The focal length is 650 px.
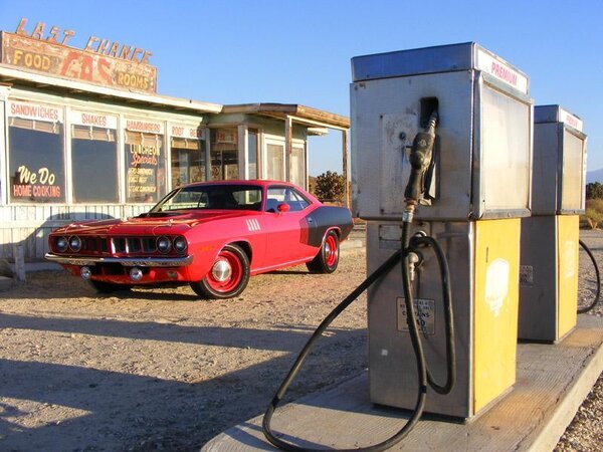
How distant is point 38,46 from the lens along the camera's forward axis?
12.3 m

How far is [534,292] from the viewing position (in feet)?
16.6

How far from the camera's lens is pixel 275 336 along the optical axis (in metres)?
6.07

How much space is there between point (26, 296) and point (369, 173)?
6.59 meters

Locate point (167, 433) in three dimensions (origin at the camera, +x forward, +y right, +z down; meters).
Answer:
(3.69, -0.76, 1.17)

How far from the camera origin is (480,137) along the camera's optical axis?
306 cm

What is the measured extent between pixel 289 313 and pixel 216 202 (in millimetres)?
2451

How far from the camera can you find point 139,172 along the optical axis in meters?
12.8

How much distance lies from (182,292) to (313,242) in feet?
7.15

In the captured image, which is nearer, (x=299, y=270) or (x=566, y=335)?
(x=566, y=335)

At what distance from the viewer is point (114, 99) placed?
39.6 feet

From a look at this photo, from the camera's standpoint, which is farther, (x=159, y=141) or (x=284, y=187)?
(x=159, y=141)

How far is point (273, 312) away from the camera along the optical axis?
7336 mm

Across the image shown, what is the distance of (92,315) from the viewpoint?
720cm

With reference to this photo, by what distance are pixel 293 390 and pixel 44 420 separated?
1.60 meters

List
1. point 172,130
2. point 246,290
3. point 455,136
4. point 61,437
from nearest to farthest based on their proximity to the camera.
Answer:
point 455,136 → point 61,437 → point 246,290 → point 172,130

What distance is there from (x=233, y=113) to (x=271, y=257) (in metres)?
6.17

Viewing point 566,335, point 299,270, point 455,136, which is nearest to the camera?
point 455,136

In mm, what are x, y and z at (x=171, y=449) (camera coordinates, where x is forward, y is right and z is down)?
(3463, -690, 1185)

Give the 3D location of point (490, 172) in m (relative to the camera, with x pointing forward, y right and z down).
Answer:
(3.24, 0.94, -0.27)

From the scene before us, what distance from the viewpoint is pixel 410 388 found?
3270mm

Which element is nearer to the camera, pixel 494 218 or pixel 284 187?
pixel 494 218

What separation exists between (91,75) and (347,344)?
938 cm
